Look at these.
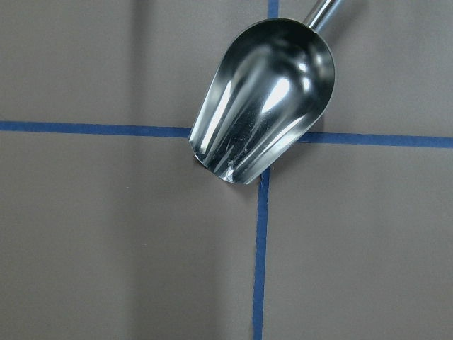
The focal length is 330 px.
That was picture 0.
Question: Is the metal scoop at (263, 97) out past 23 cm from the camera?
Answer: yep

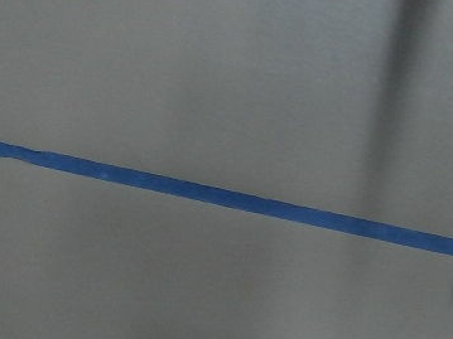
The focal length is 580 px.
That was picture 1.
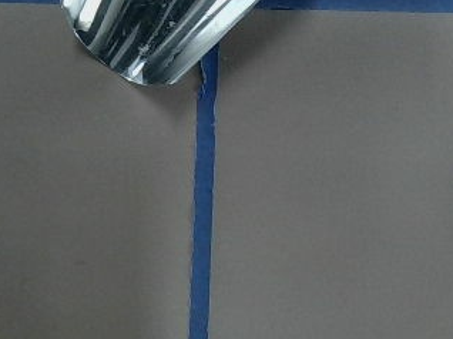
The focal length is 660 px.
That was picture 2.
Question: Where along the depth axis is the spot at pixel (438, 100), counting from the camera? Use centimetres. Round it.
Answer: 33

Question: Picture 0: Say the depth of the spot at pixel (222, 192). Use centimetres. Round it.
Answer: 32

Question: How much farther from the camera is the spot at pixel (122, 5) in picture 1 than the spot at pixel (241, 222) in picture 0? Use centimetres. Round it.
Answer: 6

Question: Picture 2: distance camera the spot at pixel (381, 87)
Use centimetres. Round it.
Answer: 33

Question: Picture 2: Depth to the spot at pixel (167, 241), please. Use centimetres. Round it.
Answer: 34

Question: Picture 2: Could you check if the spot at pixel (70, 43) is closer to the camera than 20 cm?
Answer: nope

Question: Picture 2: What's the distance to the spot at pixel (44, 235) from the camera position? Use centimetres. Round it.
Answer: 34

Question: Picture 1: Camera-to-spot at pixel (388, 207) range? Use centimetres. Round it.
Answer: 34

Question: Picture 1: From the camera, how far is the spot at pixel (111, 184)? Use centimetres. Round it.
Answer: 36

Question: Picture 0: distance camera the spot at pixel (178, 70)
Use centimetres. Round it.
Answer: 32

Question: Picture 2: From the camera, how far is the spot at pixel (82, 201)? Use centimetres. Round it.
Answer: 34

